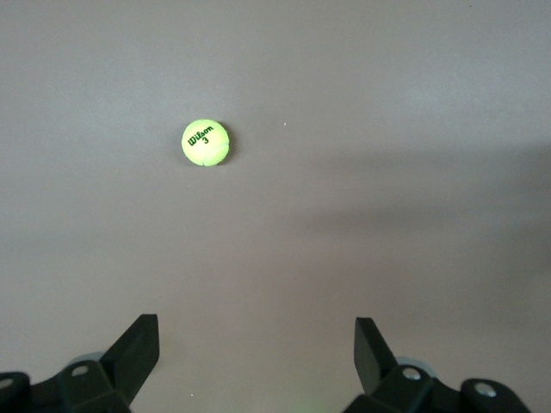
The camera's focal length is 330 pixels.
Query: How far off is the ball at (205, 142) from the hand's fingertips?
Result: 0.354 m.
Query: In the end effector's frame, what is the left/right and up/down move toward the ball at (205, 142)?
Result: Left by 0.092 m, then up by 0.130 m.
